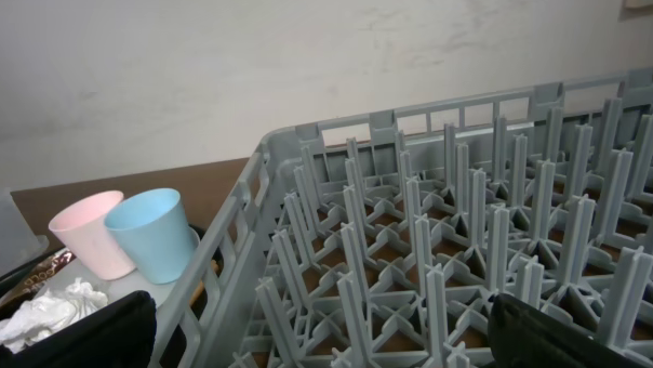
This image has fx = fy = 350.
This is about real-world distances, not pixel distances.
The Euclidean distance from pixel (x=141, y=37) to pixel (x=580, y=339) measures 68.5 centimeters.
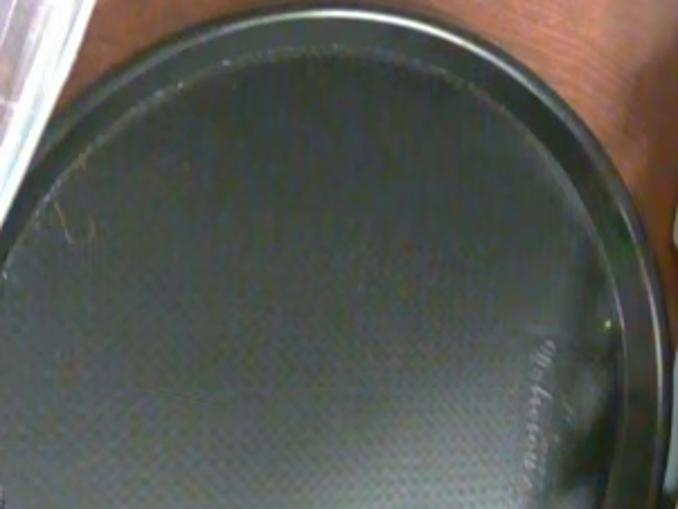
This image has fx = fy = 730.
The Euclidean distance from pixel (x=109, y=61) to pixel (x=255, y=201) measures 8.3 centimeters.
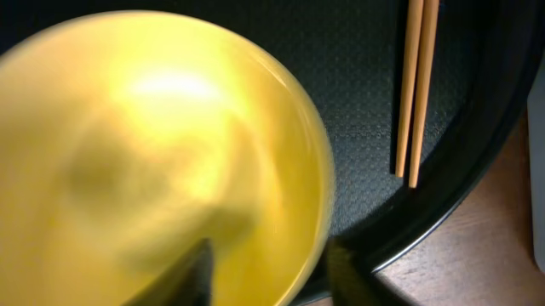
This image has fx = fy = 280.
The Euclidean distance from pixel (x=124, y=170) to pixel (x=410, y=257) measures 17.9 centimeters.
